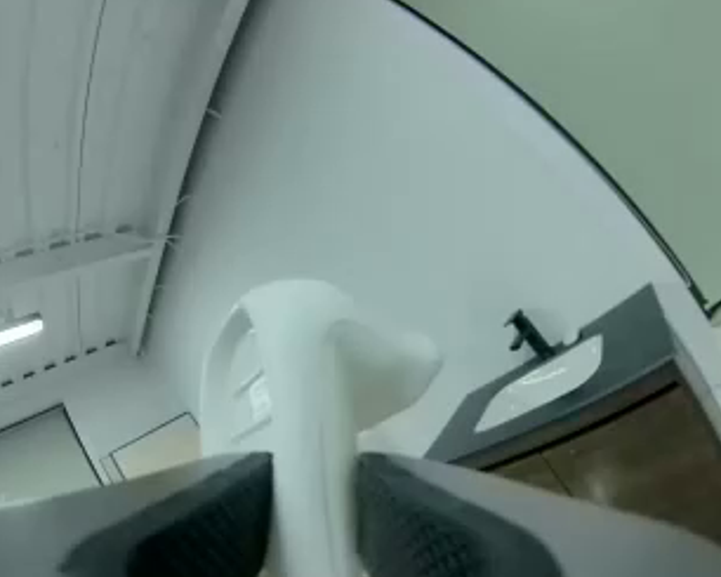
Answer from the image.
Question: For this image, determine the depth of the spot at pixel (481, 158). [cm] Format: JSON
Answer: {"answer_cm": 111.4}

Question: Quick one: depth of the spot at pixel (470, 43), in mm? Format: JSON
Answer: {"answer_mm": 1142}

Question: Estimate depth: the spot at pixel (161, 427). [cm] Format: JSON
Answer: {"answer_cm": 294.2}

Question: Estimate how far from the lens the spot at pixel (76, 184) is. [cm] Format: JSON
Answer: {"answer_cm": 156.9}

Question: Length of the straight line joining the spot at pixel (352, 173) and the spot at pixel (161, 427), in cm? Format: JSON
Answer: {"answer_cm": 299.3}

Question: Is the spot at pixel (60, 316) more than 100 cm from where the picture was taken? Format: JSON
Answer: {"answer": true}

